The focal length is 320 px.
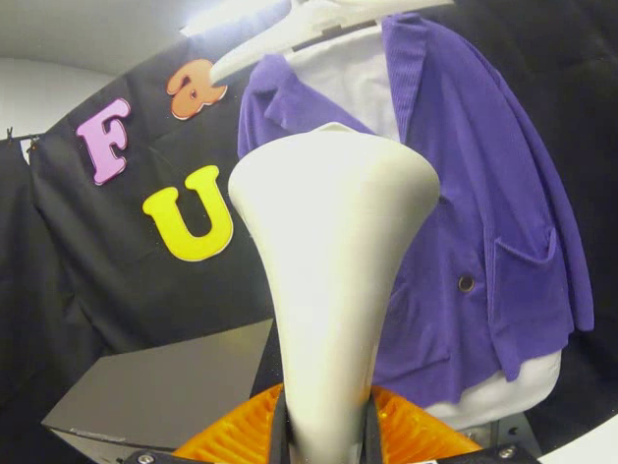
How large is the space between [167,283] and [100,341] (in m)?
0.417

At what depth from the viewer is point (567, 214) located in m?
0.306

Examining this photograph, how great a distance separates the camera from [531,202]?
31.0cm

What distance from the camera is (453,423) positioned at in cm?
37.9

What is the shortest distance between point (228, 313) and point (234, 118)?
71.6 cm

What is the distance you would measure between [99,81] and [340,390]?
3.147 meters

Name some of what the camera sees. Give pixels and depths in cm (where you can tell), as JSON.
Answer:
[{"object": "pale hanger", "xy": [322, 19]}, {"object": "soft purple jacket", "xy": [499, 256], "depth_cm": 32.1}, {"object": "white garment", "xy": [352, 79], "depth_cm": 34.9}, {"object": "cream garment steamer", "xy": [332, 275], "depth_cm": 11.9}]

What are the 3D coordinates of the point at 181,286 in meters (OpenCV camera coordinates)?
(-0.428, 0.203, 1.002)

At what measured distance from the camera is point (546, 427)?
2.533 ft

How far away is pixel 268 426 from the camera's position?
0.096 m

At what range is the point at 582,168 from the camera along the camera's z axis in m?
0.598

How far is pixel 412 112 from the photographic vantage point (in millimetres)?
327

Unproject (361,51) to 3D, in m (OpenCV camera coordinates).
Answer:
(0.061, -0.257, 0.336)

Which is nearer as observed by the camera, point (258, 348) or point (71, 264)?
point (258, 348)

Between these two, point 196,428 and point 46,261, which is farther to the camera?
point 46,261

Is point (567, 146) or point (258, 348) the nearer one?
point (258, 348)

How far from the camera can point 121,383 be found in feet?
1.527

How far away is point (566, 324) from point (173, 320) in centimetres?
109.5
